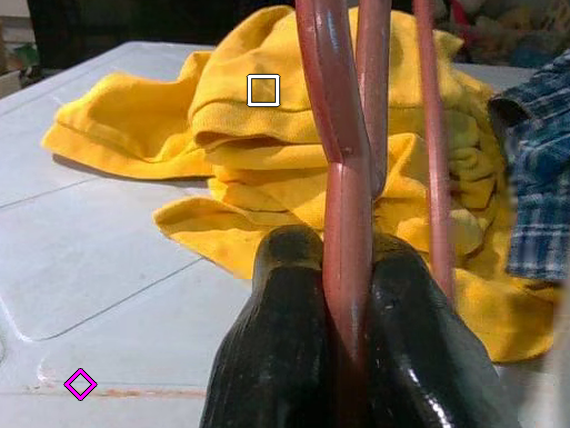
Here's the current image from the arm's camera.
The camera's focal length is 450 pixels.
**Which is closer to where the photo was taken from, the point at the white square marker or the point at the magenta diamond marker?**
The point at the magenta diamond marker.

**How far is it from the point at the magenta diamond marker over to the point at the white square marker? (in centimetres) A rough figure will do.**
Approx. 16cm.

